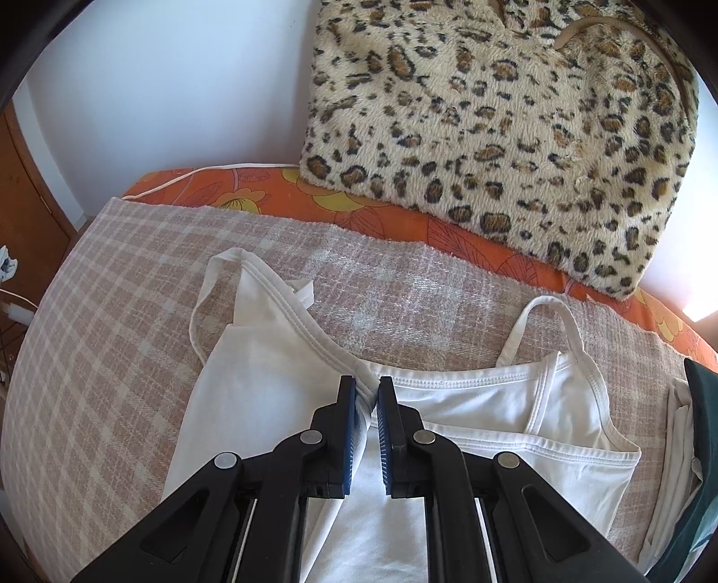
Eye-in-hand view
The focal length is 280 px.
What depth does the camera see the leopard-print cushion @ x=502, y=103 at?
147mm

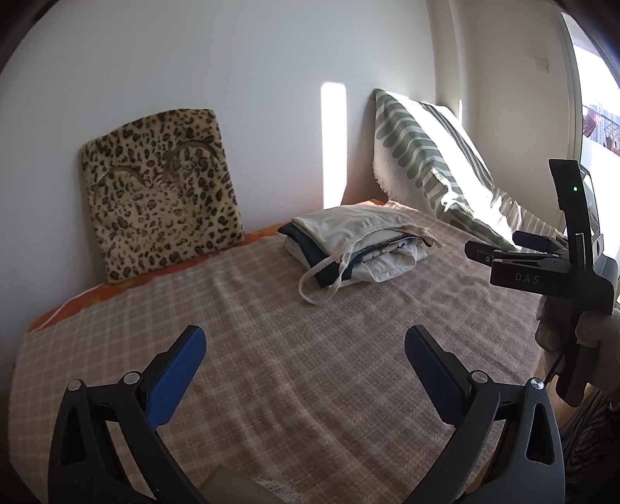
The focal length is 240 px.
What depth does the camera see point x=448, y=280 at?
397mm

